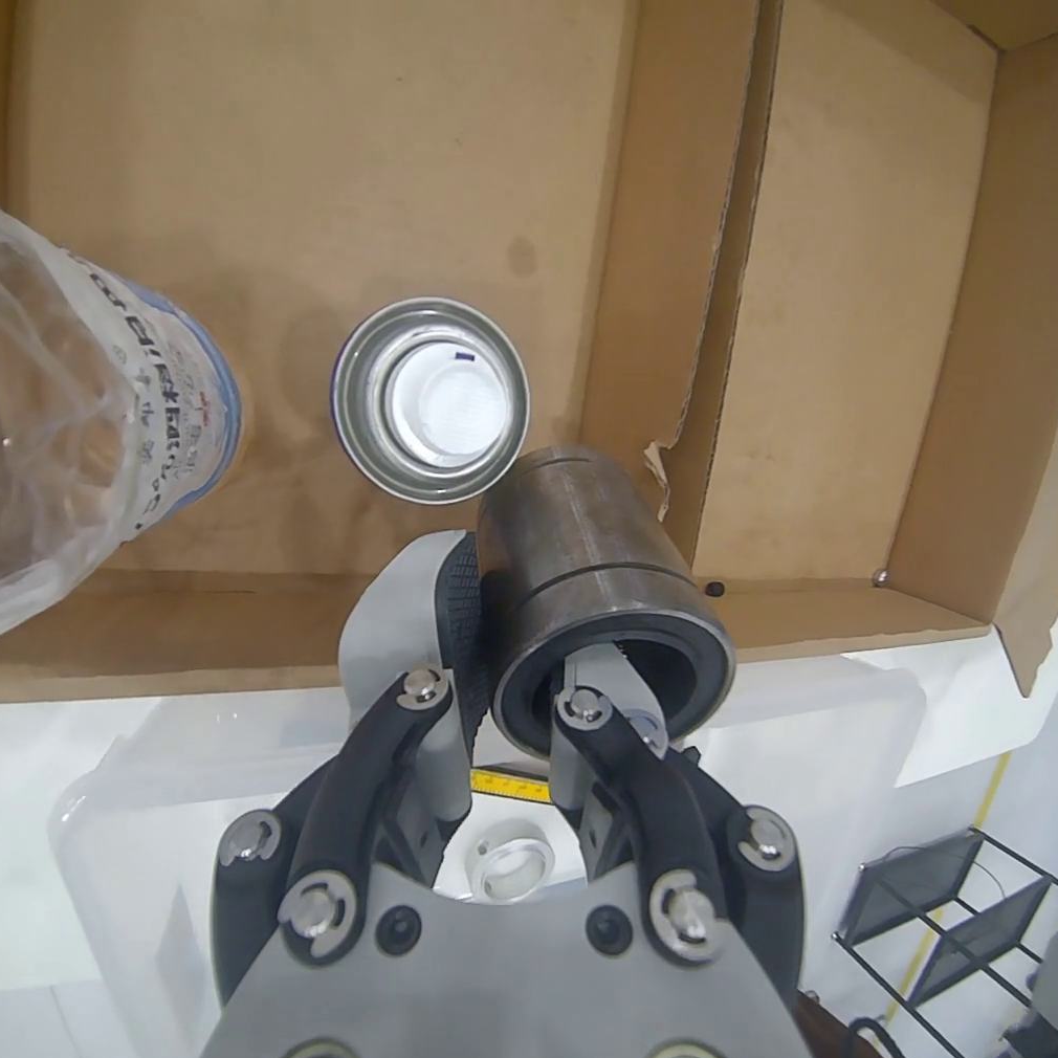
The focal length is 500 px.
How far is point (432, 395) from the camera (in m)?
0.092
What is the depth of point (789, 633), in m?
0.223
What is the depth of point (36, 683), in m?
0.125
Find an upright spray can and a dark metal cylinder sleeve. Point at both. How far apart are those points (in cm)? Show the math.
Upright spray can: at (430, 398), depth: about 9.2 cm
Dark metal cylinder sleeve: at (588, 564), depth: about 10.9 cm
Difference across the image: about 4.4 cm
Depth difference = 10.9 - 9.2 = 1.7 cm
Distance = sqrt(difference across the image^2 + depth difference^2) = sqrt(4.4^2 + 1.7^2) = 4.7 cm
